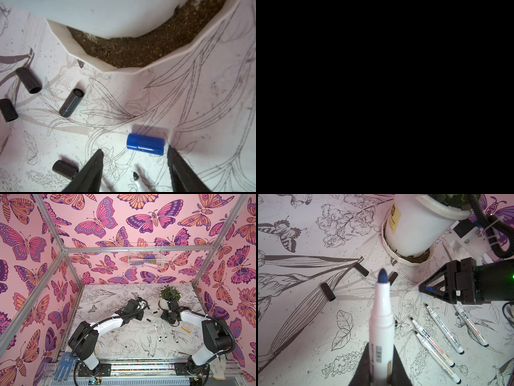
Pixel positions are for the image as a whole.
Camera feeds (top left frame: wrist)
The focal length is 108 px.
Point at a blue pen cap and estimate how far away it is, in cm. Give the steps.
Location: (145, 146)
Edge pixels: (126, 140), (163, 147)
Span in the image = sqrt((163 - 126)^2 + (147 - 140)^2) = 38 px
Real span ≈ 3.5 cm
Distance from the camera = focal length * real span / span in the image = 108 * 3.5 / 38 = 9.9 cm
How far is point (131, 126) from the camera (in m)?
0.112
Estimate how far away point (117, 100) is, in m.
0.112
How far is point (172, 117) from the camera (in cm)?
9.7
